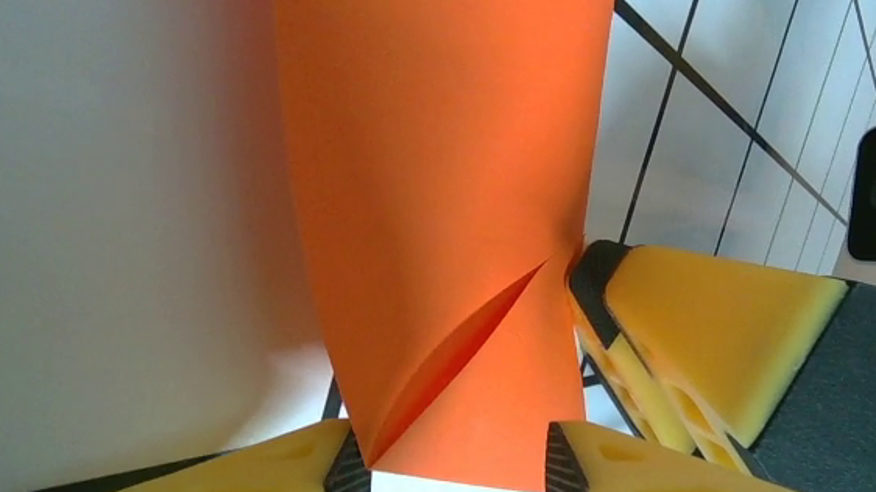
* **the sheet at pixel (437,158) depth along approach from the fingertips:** 2.9 cm
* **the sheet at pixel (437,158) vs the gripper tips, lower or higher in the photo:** higher
